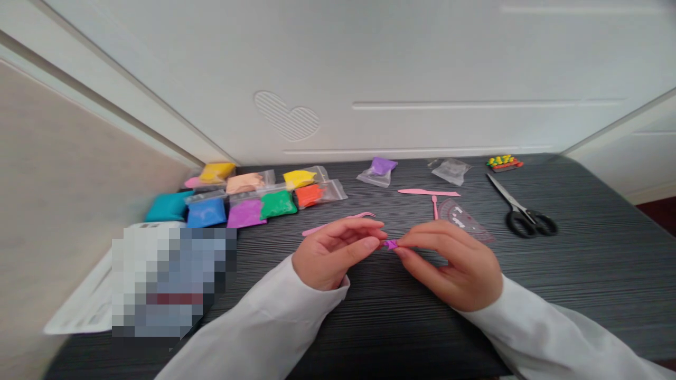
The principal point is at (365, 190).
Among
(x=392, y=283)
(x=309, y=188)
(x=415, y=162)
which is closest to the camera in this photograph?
(x=392, y=283)

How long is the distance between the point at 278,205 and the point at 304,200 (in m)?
0.04

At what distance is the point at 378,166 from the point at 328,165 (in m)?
0.10

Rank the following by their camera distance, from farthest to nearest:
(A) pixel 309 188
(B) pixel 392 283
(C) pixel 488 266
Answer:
(A) pixel 309 188
(B) pixel 392 283
(C) pixel 488 266

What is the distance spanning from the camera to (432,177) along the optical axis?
0.32 metres

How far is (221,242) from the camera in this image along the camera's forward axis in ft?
0.81

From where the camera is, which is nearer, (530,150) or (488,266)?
(488,266)

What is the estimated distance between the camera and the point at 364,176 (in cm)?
31.3

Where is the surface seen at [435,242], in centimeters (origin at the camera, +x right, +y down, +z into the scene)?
(5.3, 5.2, 12.6)

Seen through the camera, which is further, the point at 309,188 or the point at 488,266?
the point at 309,188

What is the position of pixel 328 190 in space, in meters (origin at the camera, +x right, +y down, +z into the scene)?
(-0.067, -0.003, 0.294)

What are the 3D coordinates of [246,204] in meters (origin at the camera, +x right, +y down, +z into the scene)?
(-0.199, 0.028, 0.278)

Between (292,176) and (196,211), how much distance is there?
152mm

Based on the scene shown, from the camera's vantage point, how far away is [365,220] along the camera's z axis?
6.21 inches

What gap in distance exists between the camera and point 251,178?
11.59 inches

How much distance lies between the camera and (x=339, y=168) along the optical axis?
1.076ft

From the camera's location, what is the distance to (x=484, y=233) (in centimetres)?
25.0

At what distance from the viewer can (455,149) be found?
0.34 m

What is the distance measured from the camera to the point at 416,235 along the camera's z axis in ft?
0.45

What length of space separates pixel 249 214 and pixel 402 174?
0.915ft

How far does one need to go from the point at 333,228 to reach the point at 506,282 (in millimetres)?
154

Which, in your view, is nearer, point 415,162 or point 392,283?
point 392,283

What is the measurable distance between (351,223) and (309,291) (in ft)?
0.24
